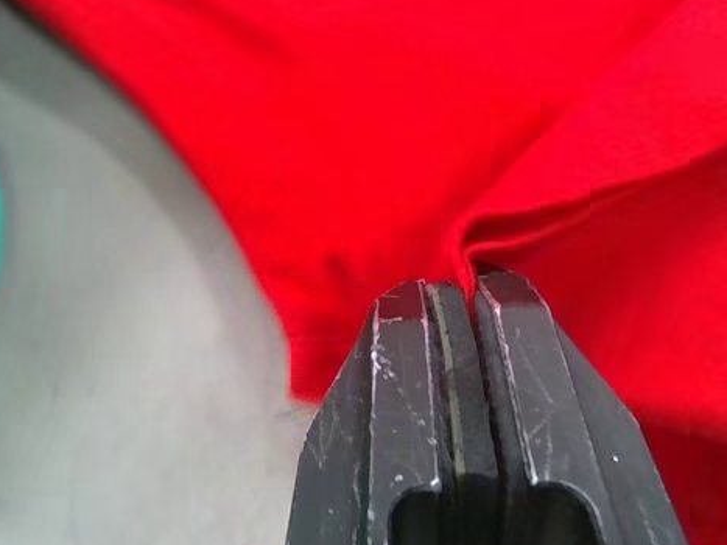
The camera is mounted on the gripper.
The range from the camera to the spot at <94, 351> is 119 mm.
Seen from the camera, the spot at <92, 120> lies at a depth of 135 mm.
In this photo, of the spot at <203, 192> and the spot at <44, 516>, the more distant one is the spot at <203, 192>.
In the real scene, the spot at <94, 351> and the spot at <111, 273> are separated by 16 mm, point to point.
